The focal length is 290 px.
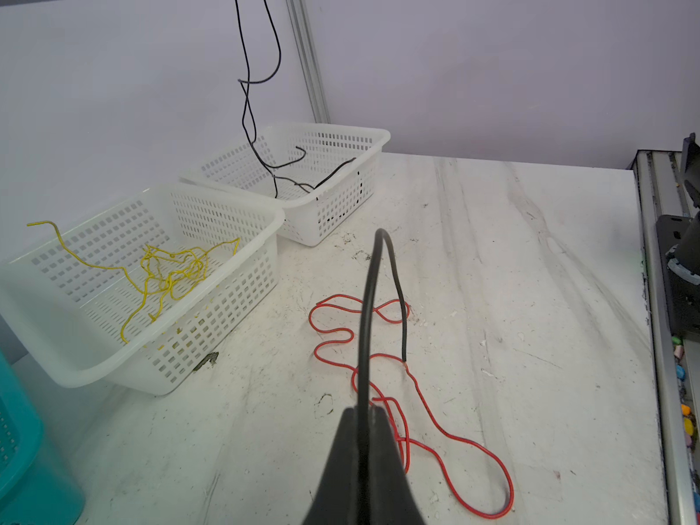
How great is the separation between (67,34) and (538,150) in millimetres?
816

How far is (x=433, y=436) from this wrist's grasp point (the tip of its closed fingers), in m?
0.203

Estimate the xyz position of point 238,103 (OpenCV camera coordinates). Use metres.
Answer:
(-0.242, -0.325, 0.657)

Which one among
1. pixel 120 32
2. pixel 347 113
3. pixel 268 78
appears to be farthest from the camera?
pixel 347 113

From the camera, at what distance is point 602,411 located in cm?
24.5

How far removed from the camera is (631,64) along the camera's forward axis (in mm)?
459

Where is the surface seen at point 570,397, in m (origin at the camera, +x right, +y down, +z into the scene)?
(0.200, 0.114, 0.258)

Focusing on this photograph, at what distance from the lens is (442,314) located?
1.151 feet

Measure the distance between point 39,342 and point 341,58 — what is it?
746 mm

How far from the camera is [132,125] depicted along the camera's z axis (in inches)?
20.32

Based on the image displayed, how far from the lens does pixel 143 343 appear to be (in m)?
0.268

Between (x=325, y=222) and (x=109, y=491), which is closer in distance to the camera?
(x=109, y=491)

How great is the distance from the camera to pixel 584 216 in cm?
42.3

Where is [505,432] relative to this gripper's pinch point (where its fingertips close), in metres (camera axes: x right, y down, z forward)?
(0.130, 0.087, 0.156)

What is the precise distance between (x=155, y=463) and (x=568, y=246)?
532mm

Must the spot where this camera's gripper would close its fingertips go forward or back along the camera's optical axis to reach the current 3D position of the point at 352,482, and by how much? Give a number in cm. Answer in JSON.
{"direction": "back", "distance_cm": 2.9}

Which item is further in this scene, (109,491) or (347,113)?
(347,113)

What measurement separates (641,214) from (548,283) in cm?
20.8

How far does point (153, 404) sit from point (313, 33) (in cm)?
78.9

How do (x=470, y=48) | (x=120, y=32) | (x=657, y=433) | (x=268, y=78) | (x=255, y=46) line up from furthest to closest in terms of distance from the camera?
(x=268, y=78) → (x=255, y=46) → (x=470, y=48) → (x=120, y=32) → (x=657, y=433)

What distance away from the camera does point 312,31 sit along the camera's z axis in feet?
2.387

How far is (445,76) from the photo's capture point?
62.2 centimetres

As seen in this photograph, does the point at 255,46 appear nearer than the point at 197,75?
No

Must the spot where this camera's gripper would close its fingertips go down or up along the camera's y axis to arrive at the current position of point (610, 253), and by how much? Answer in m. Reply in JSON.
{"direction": "up", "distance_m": 0.060}

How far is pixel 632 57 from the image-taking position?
1.489 ft

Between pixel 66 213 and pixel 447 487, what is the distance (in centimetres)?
61.4

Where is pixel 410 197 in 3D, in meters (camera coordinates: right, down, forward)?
(0.116, -0.116, 0.555)
